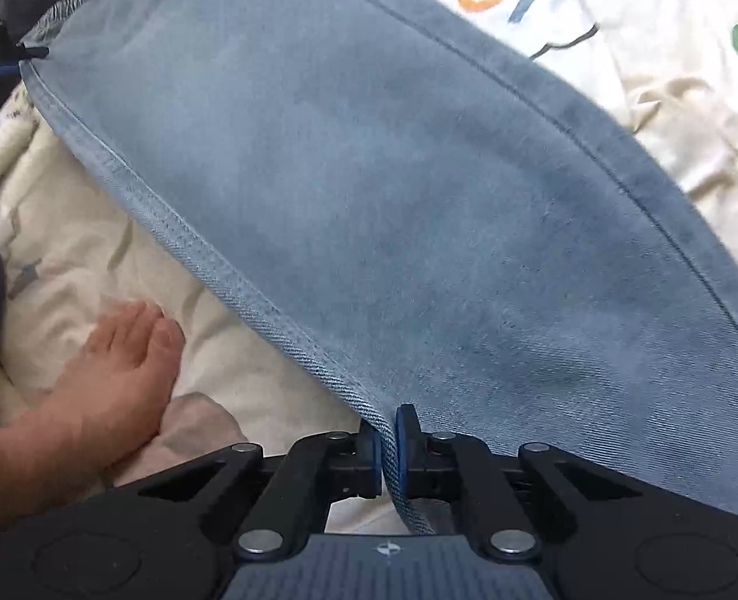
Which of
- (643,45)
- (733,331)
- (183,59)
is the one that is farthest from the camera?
(183,59)

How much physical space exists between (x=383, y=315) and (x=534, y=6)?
0.702ft

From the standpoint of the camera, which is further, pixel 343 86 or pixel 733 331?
pixel 343 86

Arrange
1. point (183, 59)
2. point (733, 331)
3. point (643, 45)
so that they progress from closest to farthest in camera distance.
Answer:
point (733, 331) → point (643, 45) → point (183, 59)

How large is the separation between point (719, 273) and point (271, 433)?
0.249 meters

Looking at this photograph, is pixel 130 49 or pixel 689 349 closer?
pixel 689 349

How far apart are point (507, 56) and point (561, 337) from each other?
15.2cm

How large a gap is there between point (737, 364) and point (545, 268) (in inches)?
4.56

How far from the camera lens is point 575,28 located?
0.640ft

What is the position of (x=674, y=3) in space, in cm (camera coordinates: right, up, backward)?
(20.6, 21.1, -18.4)

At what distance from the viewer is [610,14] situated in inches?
7.69

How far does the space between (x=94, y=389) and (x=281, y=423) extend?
143mm

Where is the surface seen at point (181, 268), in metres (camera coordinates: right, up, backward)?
(-0.116, 0.020, -0.248)

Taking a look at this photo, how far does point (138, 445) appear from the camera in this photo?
24.7 cm

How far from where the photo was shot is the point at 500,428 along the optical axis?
7.24 inches

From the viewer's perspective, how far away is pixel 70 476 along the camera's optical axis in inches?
8.84

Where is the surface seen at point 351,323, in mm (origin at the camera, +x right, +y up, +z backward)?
(-8, -12, -210)

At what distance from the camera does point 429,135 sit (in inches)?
8.14

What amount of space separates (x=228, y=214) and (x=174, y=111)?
0.109 meters

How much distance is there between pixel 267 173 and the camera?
0.765 ft

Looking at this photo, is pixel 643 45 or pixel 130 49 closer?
pixel 643 45

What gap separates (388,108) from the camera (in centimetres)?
21.6

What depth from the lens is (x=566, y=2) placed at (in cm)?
20.0
